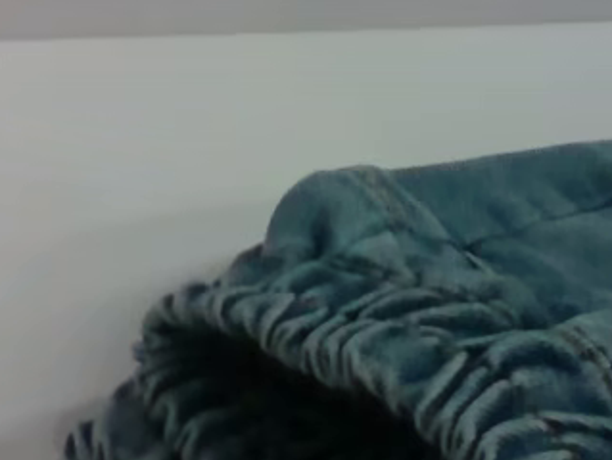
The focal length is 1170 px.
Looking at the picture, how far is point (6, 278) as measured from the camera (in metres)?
0.282

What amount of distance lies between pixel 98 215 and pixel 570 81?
0.247 m

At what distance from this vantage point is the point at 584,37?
0.532 meters

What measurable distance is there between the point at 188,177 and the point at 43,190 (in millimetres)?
46

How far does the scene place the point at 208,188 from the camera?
339mm

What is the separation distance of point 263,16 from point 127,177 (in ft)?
0.392

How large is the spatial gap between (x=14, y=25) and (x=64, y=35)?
19 mm

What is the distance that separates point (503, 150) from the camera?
41.7 cm

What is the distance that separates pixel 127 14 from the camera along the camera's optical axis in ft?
1.283

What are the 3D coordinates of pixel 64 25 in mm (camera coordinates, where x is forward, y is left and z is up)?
(379, 79, 67)

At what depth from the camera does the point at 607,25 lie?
1.815ft

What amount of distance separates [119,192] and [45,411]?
3.43 inches

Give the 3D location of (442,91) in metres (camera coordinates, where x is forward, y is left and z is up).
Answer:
(0.441, -0.051, 0.053)

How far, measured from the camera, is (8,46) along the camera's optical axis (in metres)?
0.363

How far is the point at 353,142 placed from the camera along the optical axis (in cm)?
38.7

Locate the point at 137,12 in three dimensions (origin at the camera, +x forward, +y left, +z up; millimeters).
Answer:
(392, 57, 74)

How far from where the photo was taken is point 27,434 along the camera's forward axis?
0.807ft

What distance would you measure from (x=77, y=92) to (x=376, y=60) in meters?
0.133
